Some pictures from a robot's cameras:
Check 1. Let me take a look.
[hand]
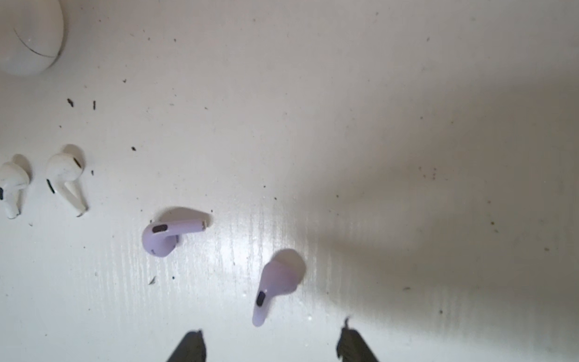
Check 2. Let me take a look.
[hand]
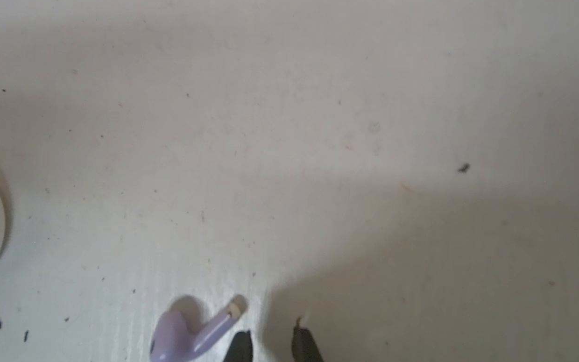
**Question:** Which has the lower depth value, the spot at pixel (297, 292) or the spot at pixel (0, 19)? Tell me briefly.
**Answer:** the spot at pixel (297, 292)

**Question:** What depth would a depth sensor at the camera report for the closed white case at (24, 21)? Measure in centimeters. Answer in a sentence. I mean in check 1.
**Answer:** I'd estimate 14 centimetres.

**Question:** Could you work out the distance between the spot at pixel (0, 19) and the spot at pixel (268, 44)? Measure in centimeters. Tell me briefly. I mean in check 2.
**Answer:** 13 centimetres

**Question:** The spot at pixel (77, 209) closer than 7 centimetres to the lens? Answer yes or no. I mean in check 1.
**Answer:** no

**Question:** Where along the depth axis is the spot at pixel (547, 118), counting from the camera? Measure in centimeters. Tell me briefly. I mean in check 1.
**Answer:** Depth: 11 centimetres.

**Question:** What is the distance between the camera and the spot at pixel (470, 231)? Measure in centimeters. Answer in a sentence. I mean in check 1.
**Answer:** Its depth is about 12 centimetres.

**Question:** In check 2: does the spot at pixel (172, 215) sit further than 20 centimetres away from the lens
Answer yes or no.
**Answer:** no

